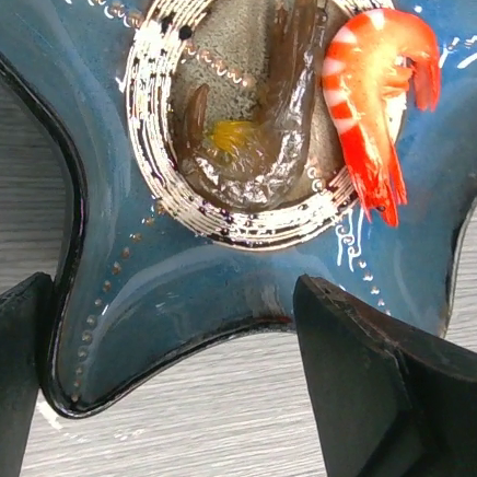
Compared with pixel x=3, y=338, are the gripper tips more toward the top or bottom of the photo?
The gripper tips are nearer the top of the photo than pixel x=3, y=338.
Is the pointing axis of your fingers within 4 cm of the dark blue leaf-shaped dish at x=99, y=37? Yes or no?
no
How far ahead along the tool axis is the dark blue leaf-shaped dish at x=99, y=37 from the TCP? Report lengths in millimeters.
Around 46 mm to go.
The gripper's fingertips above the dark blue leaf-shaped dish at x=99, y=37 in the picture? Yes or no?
No.
